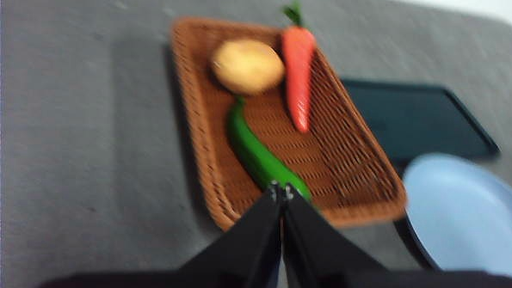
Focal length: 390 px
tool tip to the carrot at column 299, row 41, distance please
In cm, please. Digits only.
38.3

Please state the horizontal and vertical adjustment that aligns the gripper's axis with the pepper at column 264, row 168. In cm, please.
1.7 to the left, then 10.1 down

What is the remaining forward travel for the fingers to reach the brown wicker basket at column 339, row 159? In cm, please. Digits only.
27.7

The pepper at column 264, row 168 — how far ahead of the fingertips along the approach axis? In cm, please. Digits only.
22.0

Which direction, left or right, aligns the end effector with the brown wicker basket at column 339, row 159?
right

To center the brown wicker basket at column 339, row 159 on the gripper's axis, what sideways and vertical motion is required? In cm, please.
6.1 to the right, then 12.0 down

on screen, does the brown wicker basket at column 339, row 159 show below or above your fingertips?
above

